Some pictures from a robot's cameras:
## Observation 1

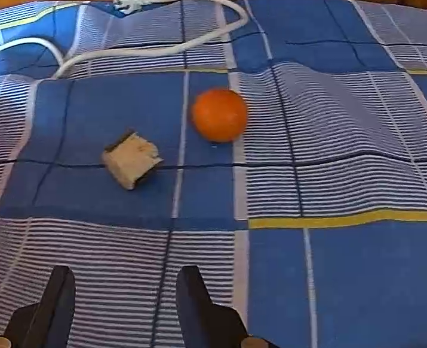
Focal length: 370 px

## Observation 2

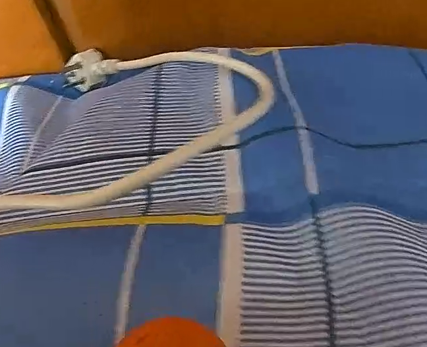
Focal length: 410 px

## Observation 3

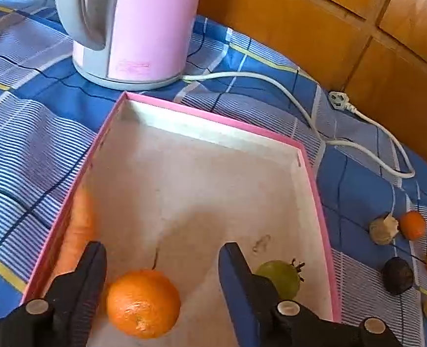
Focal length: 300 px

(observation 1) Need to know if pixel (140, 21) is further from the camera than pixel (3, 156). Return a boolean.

true

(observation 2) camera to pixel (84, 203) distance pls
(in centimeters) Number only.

15.4

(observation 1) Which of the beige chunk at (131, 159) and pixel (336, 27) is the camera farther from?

pixel (336, 27)

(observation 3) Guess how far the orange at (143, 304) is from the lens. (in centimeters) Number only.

14.1

